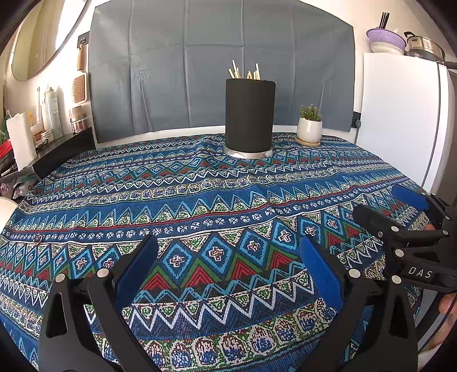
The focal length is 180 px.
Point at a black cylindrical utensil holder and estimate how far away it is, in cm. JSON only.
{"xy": [250, 114], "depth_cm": 32.5}
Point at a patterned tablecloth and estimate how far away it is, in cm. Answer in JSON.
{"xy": [200, 206], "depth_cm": 21.9}
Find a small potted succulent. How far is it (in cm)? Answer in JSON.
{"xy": [310, 127], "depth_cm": 44.7}
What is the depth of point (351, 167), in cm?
34.8
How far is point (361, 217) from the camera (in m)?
0.121
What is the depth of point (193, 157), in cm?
35.8
